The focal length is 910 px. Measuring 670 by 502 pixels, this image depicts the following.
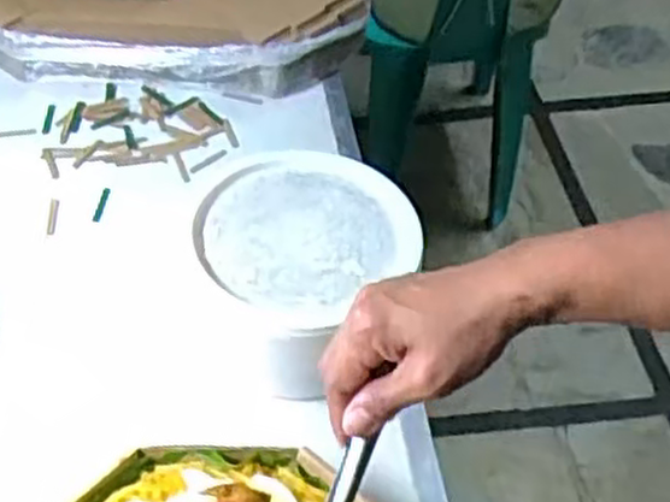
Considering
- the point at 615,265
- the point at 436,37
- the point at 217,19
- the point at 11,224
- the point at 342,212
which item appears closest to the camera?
the point at 615,265

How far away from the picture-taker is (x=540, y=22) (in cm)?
141.0

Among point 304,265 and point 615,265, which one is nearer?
point 615,265

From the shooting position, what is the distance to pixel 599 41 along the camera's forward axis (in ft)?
6.692

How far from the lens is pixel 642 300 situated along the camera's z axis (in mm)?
438

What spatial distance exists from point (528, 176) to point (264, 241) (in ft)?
3.938

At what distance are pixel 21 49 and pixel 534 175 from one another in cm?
112.3

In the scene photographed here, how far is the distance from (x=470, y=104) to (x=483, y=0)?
0.547 m

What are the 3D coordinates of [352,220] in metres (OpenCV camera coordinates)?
(0.012, -0.021, 0.642)

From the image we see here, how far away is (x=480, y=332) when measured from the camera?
0.452 meters

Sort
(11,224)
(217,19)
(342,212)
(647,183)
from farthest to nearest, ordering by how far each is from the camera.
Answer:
(647,183), (217,19), (11,224), (342,212)

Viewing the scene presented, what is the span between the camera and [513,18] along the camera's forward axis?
1.412m

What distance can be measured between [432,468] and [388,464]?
3.0 cm

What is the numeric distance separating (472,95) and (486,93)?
0.034 metres

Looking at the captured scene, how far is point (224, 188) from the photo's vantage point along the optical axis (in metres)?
0.665

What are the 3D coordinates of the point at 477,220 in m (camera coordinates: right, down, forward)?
(0.254, -0.055, 1.656)

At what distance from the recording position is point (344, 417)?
0.486m

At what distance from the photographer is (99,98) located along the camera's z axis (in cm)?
87.1

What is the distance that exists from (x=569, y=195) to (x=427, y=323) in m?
1.371

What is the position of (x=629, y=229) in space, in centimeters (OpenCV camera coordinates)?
(14.0, -1.1, 44.8)

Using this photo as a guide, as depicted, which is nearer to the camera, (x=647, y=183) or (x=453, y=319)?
(x=453, y=319)

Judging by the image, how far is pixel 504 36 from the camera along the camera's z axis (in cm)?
144.7
